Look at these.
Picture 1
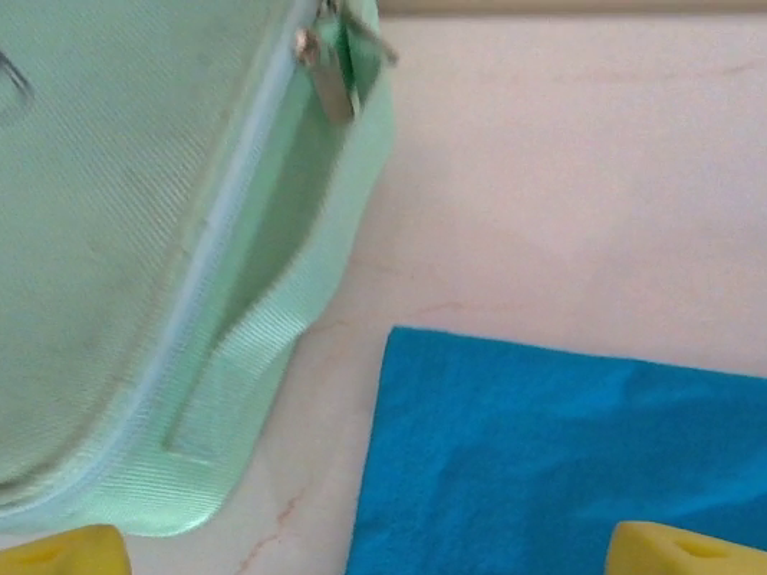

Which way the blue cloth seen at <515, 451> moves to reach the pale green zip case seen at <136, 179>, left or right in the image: left.
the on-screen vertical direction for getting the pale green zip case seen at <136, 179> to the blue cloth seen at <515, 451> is down
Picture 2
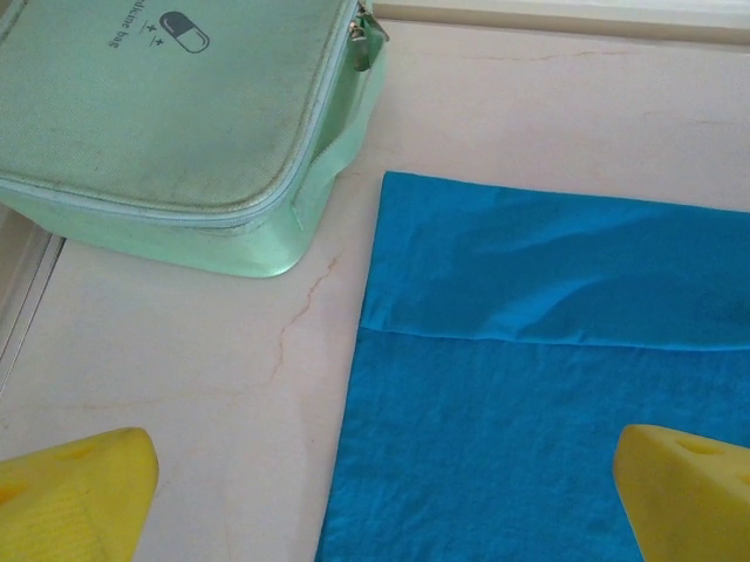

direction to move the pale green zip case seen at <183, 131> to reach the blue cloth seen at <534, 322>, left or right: right
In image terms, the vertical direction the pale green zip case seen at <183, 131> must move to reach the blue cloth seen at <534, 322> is down.
